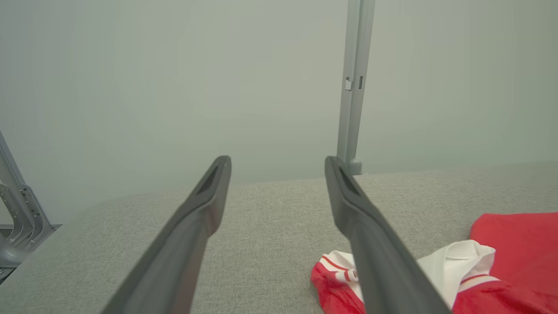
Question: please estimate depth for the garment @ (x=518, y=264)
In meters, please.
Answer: 0.216

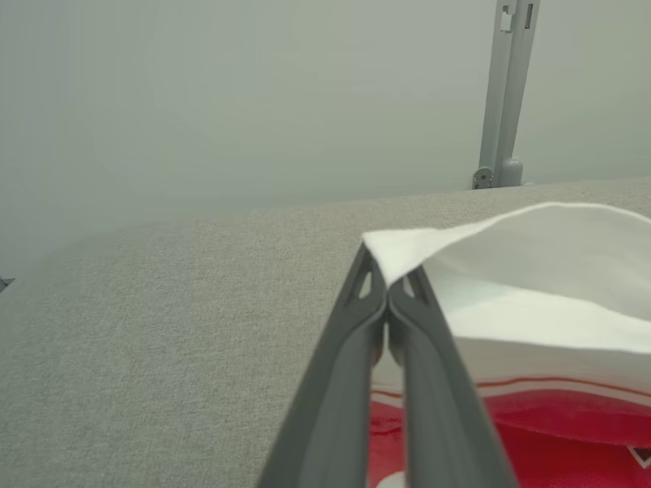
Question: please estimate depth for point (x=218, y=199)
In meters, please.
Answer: 0.725

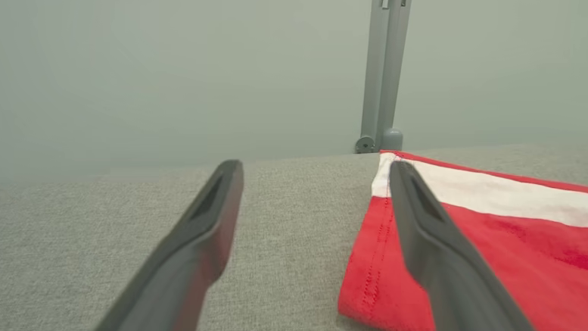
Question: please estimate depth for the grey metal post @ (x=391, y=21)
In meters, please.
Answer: 0.592

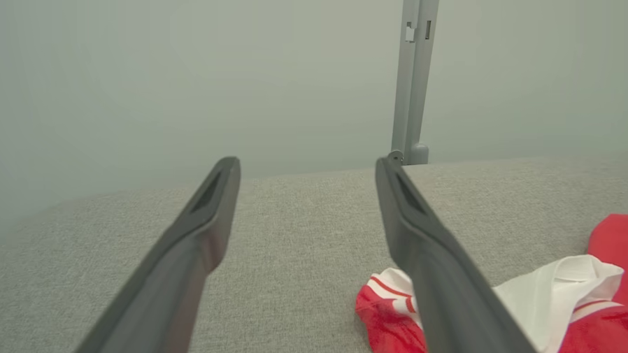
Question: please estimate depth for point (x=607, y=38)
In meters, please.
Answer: 0.673

